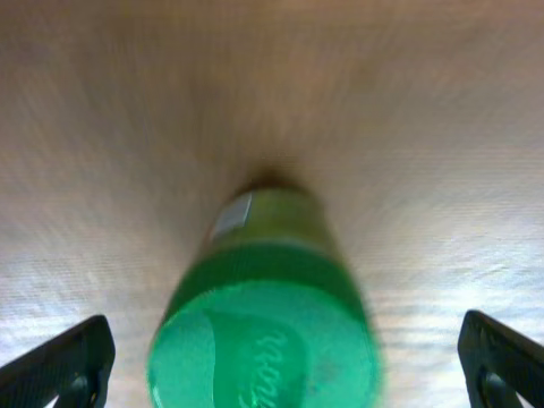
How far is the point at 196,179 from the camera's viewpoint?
0.172 metres

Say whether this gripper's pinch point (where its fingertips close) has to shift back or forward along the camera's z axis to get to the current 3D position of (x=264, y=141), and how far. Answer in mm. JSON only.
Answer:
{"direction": "forward", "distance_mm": 70}

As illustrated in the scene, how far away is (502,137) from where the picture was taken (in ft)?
0.525

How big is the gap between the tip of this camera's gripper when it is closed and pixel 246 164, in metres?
0.091

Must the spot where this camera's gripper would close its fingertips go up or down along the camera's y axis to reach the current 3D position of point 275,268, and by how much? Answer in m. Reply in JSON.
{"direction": "up", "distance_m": 0.018}

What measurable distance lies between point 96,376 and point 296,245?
2.35 inches

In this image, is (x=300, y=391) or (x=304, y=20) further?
(x=304, y=20)

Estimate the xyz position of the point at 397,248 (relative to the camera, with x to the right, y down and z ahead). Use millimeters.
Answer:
(62, 22, 178)

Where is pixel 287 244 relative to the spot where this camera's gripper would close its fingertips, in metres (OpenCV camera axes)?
(0.001, -0.022, 0.012)

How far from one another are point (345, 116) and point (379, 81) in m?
0.020

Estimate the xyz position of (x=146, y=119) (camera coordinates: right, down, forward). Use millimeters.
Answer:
(-55, -37, 164)

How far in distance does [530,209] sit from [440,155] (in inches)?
2.11

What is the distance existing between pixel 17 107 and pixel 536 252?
0.252 meters

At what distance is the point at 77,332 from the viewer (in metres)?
0.082

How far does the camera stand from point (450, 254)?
177mm

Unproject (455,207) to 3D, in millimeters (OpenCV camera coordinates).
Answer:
(87, 2, 170)

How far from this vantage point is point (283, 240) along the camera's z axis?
10.9 centimetres

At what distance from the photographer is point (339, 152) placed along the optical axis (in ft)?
0.542

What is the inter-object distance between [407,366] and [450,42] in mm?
165

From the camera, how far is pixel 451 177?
0.545 ft

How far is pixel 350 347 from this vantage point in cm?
8.9

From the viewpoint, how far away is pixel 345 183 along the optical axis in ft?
0.555

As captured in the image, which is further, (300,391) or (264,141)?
(264,141)

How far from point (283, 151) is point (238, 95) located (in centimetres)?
3.1

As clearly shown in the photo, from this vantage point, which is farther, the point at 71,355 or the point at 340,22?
the point at 340,22
